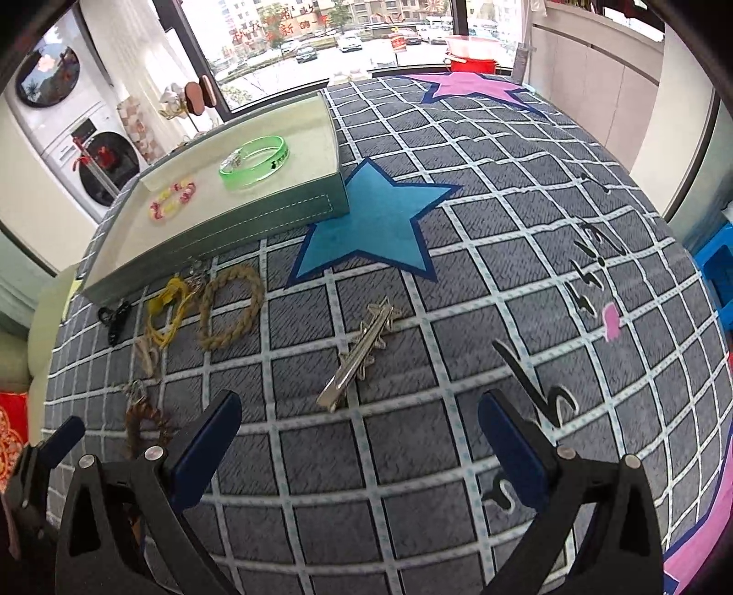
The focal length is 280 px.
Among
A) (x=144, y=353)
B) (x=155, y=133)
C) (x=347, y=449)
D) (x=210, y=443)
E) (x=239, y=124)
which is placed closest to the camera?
(x=210, y=443)

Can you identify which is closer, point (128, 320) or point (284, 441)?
point (284, 441)

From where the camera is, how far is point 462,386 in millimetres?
123

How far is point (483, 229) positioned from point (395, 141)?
0.13 metres

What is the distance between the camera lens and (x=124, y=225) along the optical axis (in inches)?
10.29

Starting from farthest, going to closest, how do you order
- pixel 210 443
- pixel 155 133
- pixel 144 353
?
1. pixel 155 133
2. pixel 144 353
3. pixel 210 443

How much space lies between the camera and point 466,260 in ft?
0.51

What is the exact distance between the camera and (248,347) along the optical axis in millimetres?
155

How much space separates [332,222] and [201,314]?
0.11m

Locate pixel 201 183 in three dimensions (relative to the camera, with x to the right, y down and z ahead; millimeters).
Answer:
(-179, -147, 260)

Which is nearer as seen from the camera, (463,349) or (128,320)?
(463,349)

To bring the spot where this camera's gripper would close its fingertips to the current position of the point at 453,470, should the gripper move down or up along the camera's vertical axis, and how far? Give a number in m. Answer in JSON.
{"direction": "down", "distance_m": 0.034}

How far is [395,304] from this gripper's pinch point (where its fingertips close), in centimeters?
4.9

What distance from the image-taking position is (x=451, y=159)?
20.0 cm

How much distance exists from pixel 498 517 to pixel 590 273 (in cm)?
15.0

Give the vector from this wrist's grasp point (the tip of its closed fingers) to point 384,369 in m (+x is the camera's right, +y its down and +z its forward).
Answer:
(0.011, -0.009, 0.006)

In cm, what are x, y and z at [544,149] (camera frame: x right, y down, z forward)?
(17.9, -15.8, 19.4)

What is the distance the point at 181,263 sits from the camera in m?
0.19

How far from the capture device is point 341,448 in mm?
120

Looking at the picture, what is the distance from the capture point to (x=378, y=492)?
10.8 centimetres

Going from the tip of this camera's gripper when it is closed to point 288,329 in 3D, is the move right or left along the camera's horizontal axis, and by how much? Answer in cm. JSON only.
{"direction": "left", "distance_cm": 4.1}

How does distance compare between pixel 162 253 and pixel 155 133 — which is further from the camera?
pixel 155 133

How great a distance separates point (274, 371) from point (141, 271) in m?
0.16

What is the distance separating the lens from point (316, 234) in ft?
0.61

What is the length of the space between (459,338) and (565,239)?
10.8 centimetres

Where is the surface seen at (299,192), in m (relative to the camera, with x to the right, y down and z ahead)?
(-0.037, -0.076, 0.163)

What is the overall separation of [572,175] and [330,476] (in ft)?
0.94
